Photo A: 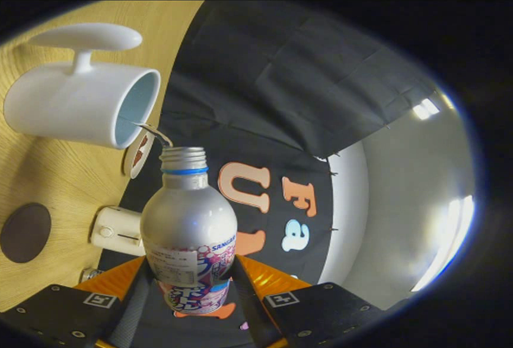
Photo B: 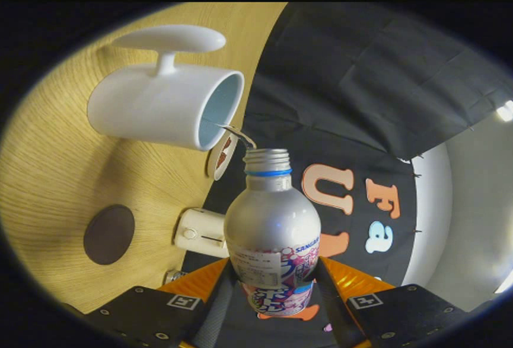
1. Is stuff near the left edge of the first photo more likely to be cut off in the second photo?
no
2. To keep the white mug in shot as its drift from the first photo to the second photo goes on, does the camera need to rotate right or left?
right
